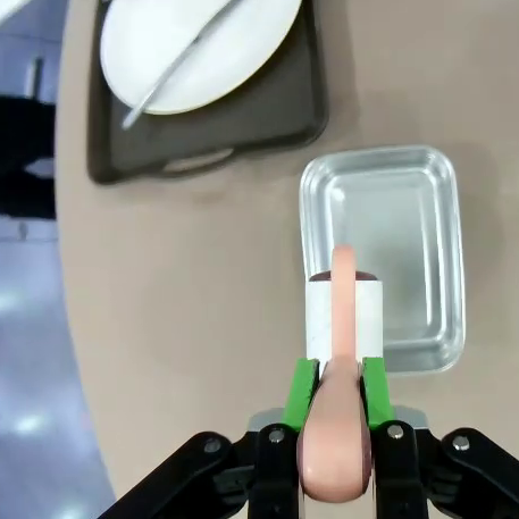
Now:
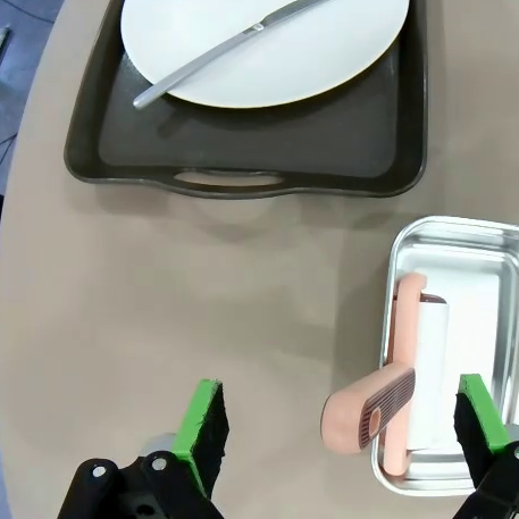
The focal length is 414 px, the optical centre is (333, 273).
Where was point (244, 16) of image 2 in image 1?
[184, 35]
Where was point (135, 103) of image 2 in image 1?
[124, 125]
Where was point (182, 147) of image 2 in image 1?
[165, 144]
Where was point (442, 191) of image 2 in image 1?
[359, 128]
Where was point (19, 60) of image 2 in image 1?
[54, 84]
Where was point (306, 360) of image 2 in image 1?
[276, 280]
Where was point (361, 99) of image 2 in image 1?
[283, 72]
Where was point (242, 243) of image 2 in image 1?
[217, 203]
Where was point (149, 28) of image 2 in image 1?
[121, 65]
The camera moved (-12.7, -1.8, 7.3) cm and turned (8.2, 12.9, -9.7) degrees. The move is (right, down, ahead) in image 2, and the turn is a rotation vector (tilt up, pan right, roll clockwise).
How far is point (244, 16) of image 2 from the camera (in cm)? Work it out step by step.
Same point in image 1: (184, 35)
Lens distortion: too large to triangulate
Depth ≈ 29.4 cm
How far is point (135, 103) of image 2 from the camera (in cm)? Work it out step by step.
Same point in image 1: (124, 125)
Lens distortion: too large to triangulate
Depth ≈ 27.3 cm
